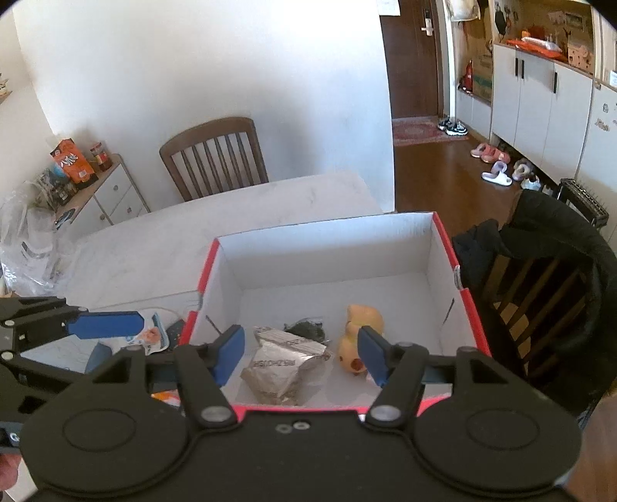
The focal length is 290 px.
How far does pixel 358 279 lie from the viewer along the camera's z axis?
40.7 cm

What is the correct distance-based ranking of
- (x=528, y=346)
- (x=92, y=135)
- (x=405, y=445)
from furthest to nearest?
(x=92, y=135)
(x=528, y=346)
(x=405, y=445)

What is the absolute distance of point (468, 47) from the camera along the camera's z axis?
1.82m

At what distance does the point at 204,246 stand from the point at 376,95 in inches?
40.37

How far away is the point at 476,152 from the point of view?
6.459 feet

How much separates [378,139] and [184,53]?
37.89 inches

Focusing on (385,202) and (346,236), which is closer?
(346,236)

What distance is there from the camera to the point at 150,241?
59.5 cm

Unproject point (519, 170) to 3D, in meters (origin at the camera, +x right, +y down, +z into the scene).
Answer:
(1.651, -0.711, 1.644)

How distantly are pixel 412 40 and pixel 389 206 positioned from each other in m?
2.00

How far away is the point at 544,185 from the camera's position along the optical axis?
1.46 m

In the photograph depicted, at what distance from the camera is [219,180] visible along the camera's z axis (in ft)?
4.30

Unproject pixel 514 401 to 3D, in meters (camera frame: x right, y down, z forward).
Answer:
(0.054, 0.035, 0.052)

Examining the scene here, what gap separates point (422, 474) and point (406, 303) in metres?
0.35

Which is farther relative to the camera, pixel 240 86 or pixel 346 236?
pixel 240 86

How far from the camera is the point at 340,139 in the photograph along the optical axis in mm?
1234

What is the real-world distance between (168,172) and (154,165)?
0.286 feet

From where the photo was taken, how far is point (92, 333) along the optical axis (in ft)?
0.51

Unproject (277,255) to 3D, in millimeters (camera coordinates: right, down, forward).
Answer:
(-35, -10, 381)

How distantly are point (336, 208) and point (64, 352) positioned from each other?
24.91 inches

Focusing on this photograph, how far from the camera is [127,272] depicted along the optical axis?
53.9 cm

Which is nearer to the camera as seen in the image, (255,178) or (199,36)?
(199,36)

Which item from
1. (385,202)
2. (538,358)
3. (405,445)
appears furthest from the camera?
(385,202)
